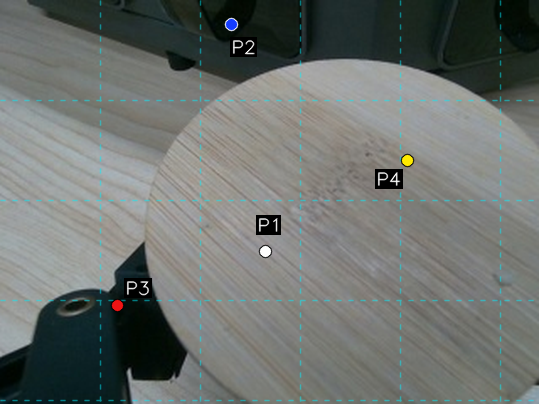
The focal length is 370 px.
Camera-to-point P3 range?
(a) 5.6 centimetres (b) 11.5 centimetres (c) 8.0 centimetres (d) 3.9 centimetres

c

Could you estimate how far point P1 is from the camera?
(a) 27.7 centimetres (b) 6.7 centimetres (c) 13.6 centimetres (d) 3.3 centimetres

b

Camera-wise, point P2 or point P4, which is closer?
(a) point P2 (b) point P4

b

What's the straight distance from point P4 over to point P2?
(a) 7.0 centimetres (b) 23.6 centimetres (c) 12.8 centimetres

c

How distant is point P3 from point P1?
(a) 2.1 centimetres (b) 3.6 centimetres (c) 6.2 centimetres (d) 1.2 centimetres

b

